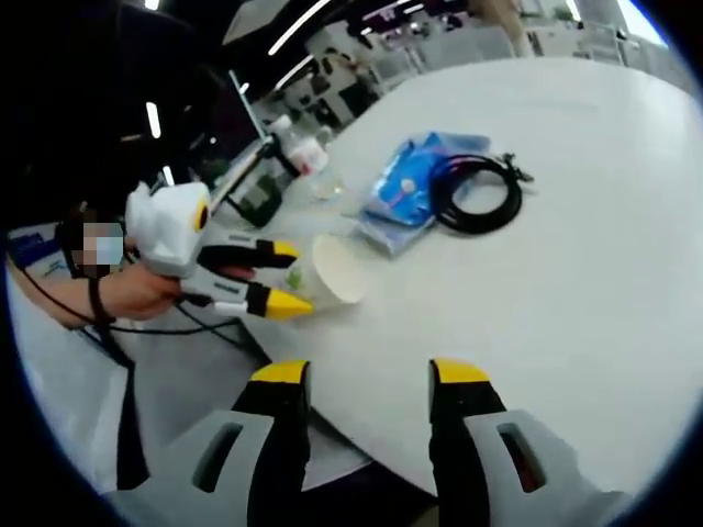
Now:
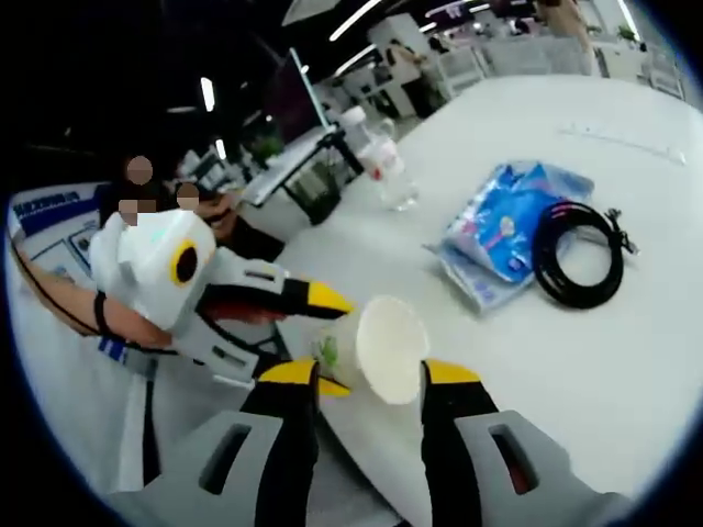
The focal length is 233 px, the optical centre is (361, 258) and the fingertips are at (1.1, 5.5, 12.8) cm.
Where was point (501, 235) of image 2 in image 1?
[403, 193]
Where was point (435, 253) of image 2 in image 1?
[353, 218]
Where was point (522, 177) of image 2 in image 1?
[418, 146]
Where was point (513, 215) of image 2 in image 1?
[413, 176]
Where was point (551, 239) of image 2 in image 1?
[446, 187]
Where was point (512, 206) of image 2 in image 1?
[410, 170]
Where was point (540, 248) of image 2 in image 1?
[438, 195]
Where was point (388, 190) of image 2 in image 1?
[317, 183]
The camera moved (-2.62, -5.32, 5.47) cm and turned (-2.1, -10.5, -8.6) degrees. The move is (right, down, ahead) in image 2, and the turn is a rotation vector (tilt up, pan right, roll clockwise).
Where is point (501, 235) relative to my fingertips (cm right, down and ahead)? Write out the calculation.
In image 1: (403, 193)
Lens distortion: noticeable, but triangulation still works here
Corrected for the turn = (403, 193) rotated by (2.1, 10.5, 8.6) degrees = (461, 191)
Disparity in y = 191 - 235 = -44 px
Pixels from centre = 191 - 258 = -67 px
Depth = (focal length * move down - pixels from centre * move ahead) / disparity = (233 * (-5.32) - (-67) * 5.47) / (-44) = (-1239.56 - (-366.49)) / (-44) = -873.07 / (-44) = 19.8 cm
Right of the camera: about 13.6 cm
Down from the camera: about -2.3 cm
From the fingertips = (right, down, depth) - fingertips = (13.6, -2.3, 19.8) - (1.1, 5.5, 12.8) = (12.5, -7.8, 7.0) cm
Between the fingers? no
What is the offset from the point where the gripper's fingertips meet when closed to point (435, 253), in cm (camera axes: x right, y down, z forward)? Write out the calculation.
In image 1: (353, 218)
Lens distortion: small
Corrected for the turn = (353, 218) rotated by (2.1, 10.5, 8.6) degrees = (403, 211)
Disparity in y = 211 - 253 = -42 px
Pixels from centre = 211 - 258 = -47 px
Depth = (focal length * move down - pixels from centre * move ahead) / disparity = (233 * (-5.32) - (-47) * 5.47) / (-42) = (-1239.56 - (-257.09)) / (-42) = -982.47 / (-42) = 23.4 cm
Right of the camera: about 7.7 cm
Down from the camera: about -0.6 cm
From the fingertips = (right, down, depth) - fingertips = (7.7, -0.6, 23.4) - (1.1, 5.5, 12.8) = (6.6, -6.1, 10.6) cm
Between the fingers? no
